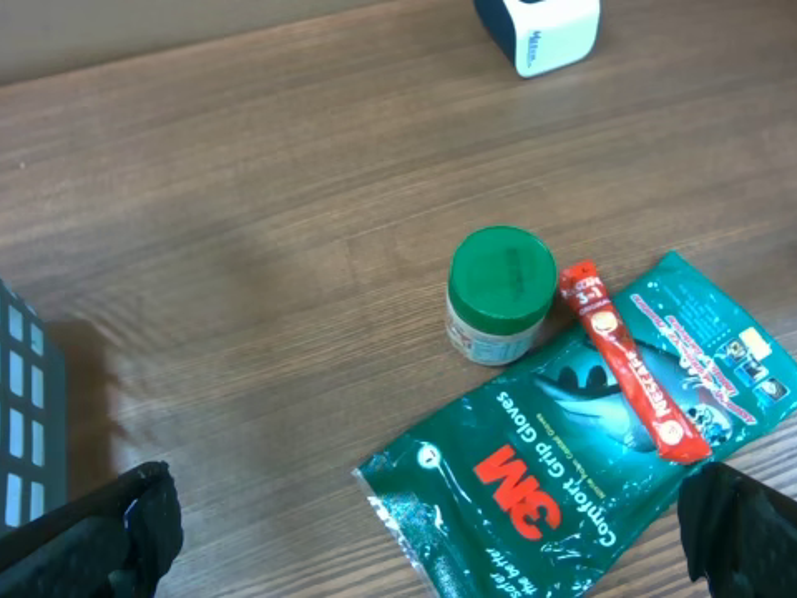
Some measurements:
Turn this picture through a full turn: is the green pouch then on the left or right of it? -> Right.
Which side of the photo, top or bottom, should a crop start from so that the green pouch disappears before the green lid? -> Bottom.
Trimming the image from the top edge downward, which of the green lid or the green pouch stays visible longer? -> The green pouch.
